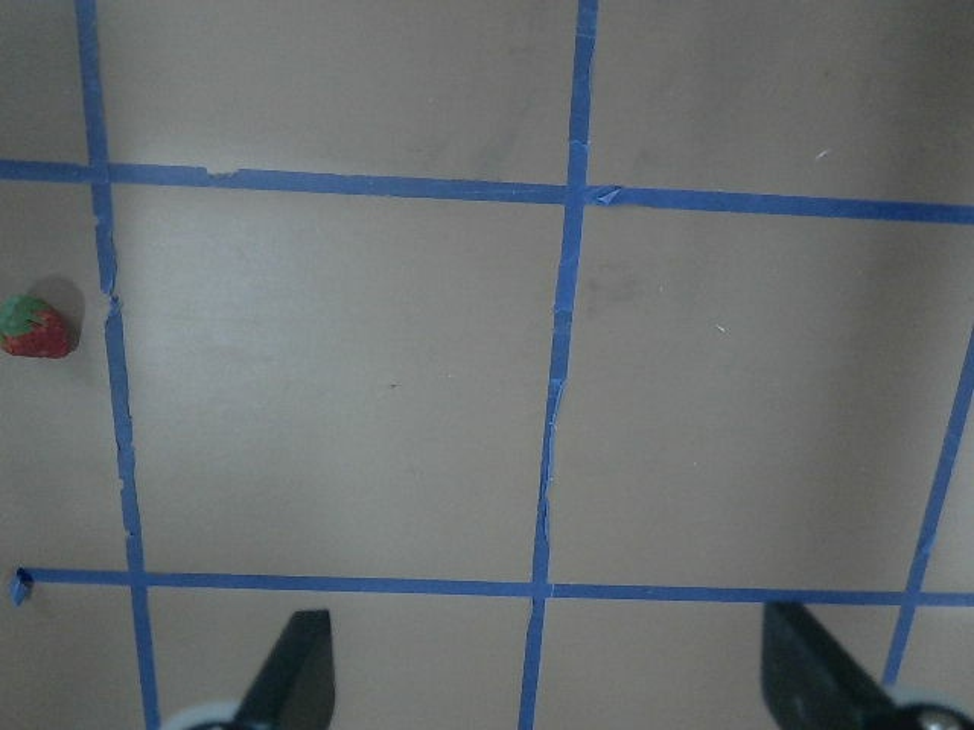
To line the hand up with the strawberry, how far left or right, and how far up or down (millimeters)? Roughly is fine.

242 left, 57 up

Is the strawberry still farther away than 90 mm along the line the tool tip is pointing? Write 1 for yes and 0 for no.

1

